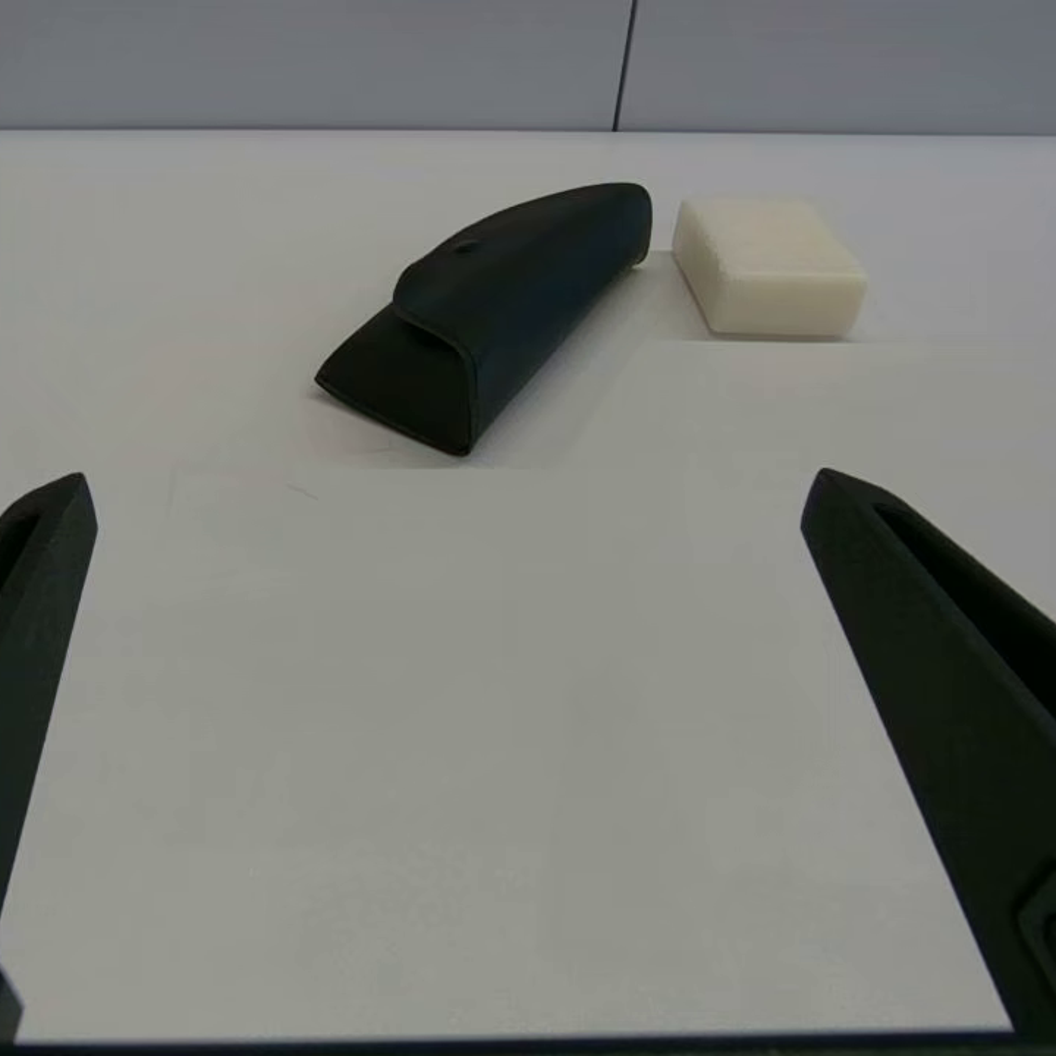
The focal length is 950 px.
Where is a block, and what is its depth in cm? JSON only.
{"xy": [767, 267], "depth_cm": 38.2}
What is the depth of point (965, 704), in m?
0.090
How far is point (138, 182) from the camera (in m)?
0.520
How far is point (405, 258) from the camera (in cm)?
44.8
